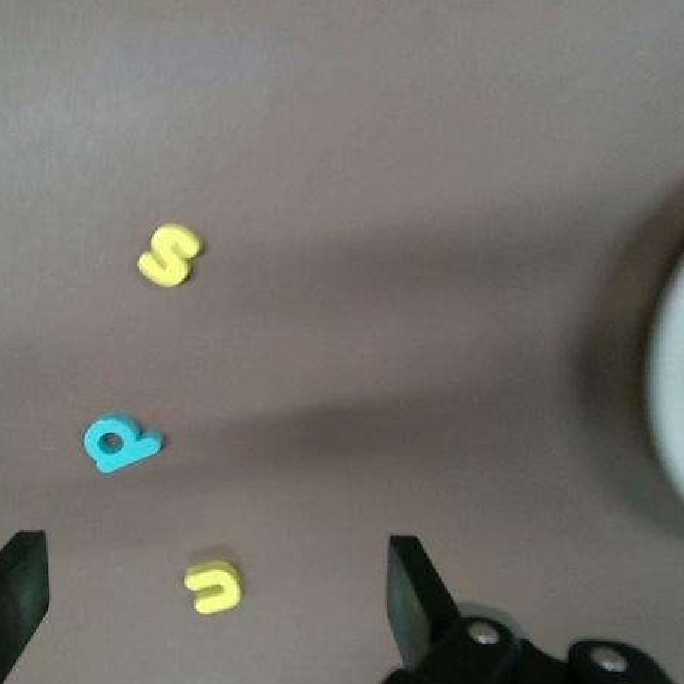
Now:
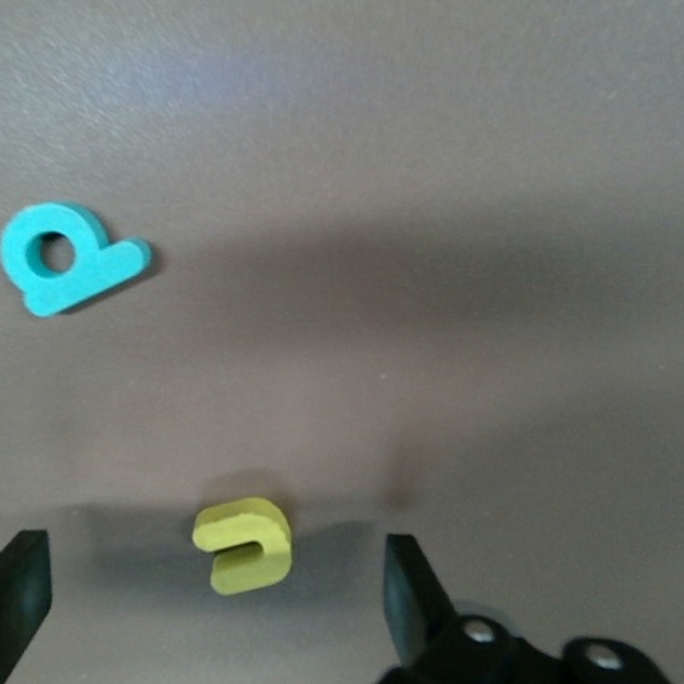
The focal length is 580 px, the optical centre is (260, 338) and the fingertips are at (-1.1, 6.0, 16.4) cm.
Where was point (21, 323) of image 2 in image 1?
[92, 473]
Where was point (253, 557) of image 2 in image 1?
[219, 593]
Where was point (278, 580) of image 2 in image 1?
[234, 604]
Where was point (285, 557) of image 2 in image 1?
[237, 593]
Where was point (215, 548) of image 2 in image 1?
[197, 589]
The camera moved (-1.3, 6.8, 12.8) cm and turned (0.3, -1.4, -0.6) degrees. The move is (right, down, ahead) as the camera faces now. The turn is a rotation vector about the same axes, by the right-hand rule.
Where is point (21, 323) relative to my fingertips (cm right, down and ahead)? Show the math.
In image 1: (92, 473)
Lens distortion: small
Without the rotation = (92, 473) rotated by (-0.3, 1.4, 0.6) degrees = (106, 474)
Disparity in y = 474 − 323 = 151 px
Pixels from centre = 474 − 338 = 136 px
Depth = (focal length × move down − pixels from centre × move ahead) ÷ disparity = (580 × 6.8 − 136 × 12.8) ÷ 151 = (3944 − 1740.8) ÷ 151 = 2203.2 ÷ 151 = 14.6 cm
Right of the camera = (x − centre x) × depth ÷ focal length = (21 − 260) × 14.6 ÷ 580 = -6.0 cm
Down from the camera = (y − centre y) × depth ÷ focal length = (323 − 338) × 14.6 ÷ 580 = -0.4 cm
Offset = (right, down, depth) − fingertips = (-6.0, -0.4, 14.6) − (-1.1, 6.0, 16.4) = (-4.9, -6.4, -1.8) cm
Between the fingers? no
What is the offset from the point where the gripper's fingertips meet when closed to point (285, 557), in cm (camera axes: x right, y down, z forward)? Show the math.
In image 1: (237, 593)
Lens distortion: small, but there's too little parallax to triangulate reliably
Depth ≈ 15.1 cm
Right of the camera = (x − centre x) × depth ÷ focal length = (285 − 260) × 15.1 ÷ 580 = 0.7 cm
Down from the camera = (y − centre y) × depth ÷ focal length = (557 − 338) × 15.1 ÷ 580 = 5.7 cm
Offset = (right, down, depth) − fingertips = (0.7, 5.7, 15.1) − (-1.1, 6.0, 16.4) = (1.8, -0.3, -1.3) cm
Between the fingers? yes
